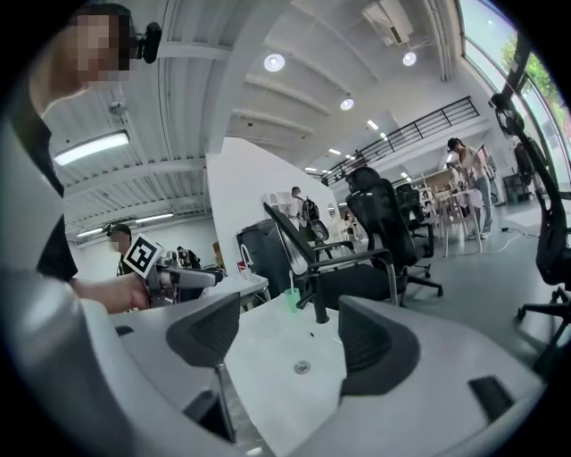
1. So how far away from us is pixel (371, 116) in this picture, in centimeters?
The camera sees pixel (371, 116) at a depth of 404.5 centimeters.
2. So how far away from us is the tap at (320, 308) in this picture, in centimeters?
The camera sees the tap at (320, 308) at a depth of 41.0 centimeters.
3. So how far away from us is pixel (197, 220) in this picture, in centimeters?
The camera sees pixel (197, 220) at a depth of 406.4 centimeters.
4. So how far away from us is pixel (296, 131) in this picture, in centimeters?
The camera sees pixel (296, 131) at a depth of 597.0 centimeters.
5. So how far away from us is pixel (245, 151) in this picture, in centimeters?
The camera sees pixel (245, 151) at a depth of 299.4 centimeters.
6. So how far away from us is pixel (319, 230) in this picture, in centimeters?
The camera sees pixel (319, 230) at a depth of 239.9 centimeters.
